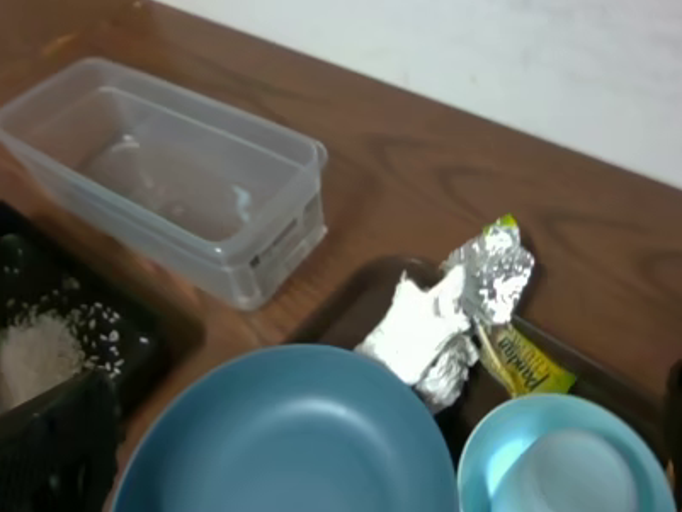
> If the camera image were accidentally flipped horizontally twice, which side of the gripper would the foil be on, left or right?
Right.
> Where should a robot be, left or right of the foil, to push it away from the side edge of the picture it's nearest?
Right.
> Suppose a robot must pull the small light-blue bowl located at column 538, row 414, not push it, so it lines up with the image centre. Which side of the small light-blue bowl located at column 538, row 414 should the gripper hold, left or right?
Left.
